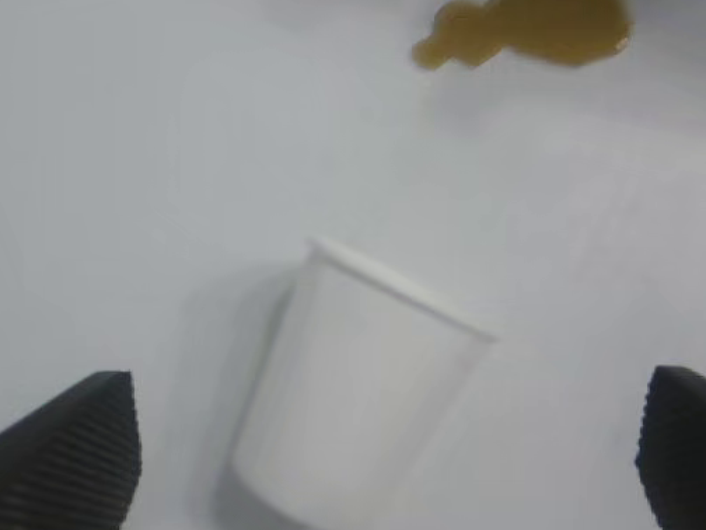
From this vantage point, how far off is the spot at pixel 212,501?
257 millimeters.
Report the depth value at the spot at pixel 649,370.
250 millimeters.
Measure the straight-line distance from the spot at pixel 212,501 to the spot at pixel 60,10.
194 millimeters.
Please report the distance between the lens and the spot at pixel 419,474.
251 millimeters.
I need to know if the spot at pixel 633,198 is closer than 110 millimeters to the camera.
No.
